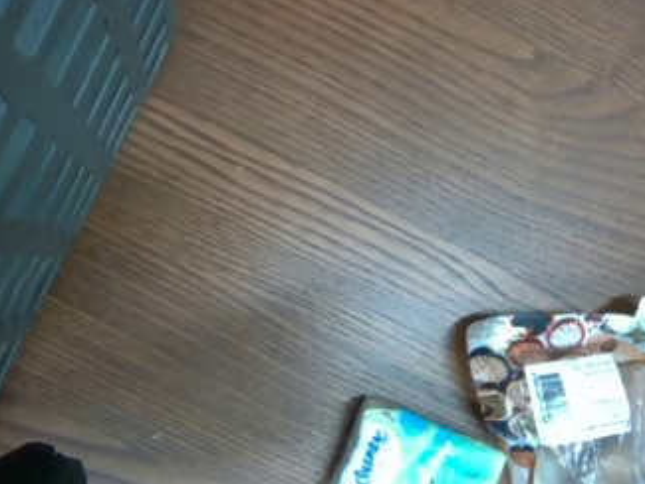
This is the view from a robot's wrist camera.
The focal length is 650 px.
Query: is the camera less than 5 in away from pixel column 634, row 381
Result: No
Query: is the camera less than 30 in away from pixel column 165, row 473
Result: Yes
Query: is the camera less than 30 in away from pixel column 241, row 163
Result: Yes
